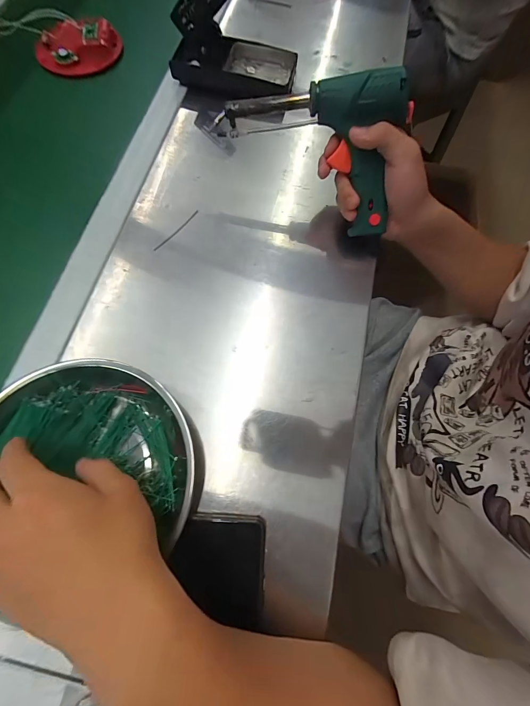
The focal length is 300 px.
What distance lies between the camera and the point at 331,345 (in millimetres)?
312

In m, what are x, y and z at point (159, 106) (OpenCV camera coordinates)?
(-0.156, -0.365, 0.442)

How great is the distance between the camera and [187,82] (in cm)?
43.1

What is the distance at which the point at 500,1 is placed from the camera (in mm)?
700

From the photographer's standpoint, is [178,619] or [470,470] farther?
[470,470]

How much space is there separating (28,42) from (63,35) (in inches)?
2.01

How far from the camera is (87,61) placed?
448mm

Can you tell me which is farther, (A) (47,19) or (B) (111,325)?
(A) (47,19)

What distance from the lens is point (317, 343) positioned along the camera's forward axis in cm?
31.3

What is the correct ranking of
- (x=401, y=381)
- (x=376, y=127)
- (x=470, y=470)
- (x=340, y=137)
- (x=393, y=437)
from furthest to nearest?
(x=401, y=381) > (x=393, y=437) > (x=340, y=137) > (x=376, y=127) > (x=470, y=470)

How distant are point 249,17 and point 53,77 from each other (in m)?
0.36

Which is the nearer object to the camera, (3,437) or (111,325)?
(3,437)

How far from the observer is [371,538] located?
0.36 metres

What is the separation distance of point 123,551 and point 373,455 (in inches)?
11.56

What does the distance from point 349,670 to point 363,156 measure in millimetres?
430

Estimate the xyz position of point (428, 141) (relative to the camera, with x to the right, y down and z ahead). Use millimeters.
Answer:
(680, -880, 1243)

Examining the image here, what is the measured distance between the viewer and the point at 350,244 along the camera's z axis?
37.1 cm

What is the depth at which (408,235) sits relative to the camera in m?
0.34

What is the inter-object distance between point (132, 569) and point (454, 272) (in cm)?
42.5

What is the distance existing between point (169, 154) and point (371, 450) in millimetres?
462

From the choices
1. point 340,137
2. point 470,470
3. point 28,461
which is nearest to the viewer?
point 28,461

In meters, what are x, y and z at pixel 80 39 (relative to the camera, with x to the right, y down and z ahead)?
(-0.274, -0.467, 0.444)

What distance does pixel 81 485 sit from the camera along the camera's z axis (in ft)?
0.63
